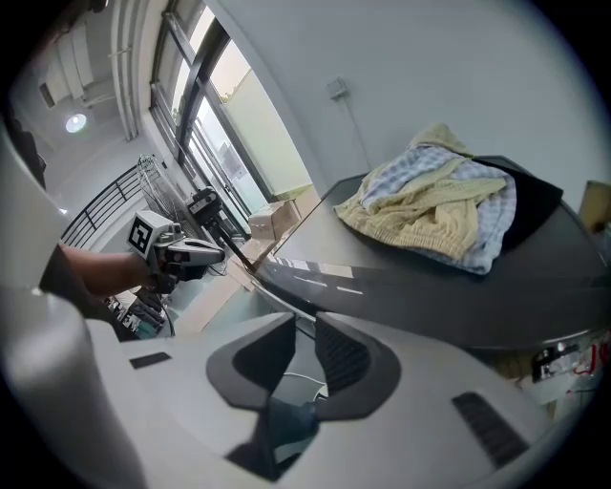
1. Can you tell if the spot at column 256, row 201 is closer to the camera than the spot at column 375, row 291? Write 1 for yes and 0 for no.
0
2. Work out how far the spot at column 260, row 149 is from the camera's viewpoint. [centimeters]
136.7 cm or so.
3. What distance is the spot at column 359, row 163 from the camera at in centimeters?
About 68.7 cm.
